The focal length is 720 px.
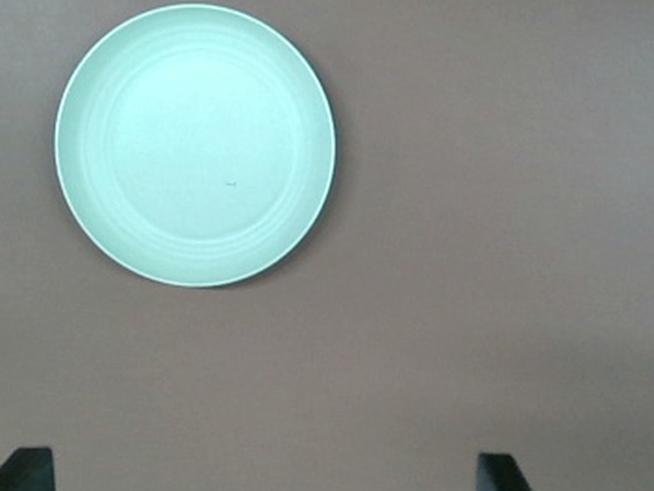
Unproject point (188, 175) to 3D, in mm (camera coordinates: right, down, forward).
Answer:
(-116, -59, 594)

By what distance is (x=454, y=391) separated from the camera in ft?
2.025

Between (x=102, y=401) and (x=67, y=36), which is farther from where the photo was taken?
(x=102, y=401)

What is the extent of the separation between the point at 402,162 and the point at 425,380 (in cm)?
18.6

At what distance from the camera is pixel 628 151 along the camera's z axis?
1.934 ft

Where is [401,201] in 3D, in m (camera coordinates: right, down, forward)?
(0.062, -0.037, 0.599)

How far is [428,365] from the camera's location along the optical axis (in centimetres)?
61.5

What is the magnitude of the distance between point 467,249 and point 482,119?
108 mm

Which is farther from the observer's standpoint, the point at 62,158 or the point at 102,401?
the point at 102,401

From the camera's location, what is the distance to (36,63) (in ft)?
1.941

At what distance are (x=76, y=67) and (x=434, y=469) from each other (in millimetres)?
457

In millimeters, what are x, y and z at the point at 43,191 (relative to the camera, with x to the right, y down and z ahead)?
(-241, -46, 605)

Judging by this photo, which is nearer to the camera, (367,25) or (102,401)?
(367,25)

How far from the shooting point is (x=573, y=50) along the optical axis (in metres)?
0.580

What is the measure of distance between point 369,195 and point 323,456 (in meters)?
0.228

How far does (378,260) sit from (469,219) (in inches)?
3.26

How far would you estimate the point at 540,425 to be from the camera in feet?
2.030

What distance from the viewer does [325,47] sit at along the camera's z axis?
1.917 feet

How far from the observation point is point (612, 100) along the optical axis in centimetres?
58.5

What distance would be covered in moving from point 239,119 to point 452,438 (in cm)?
32.4

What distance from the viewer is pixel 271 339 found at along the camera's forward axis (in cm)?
61.6
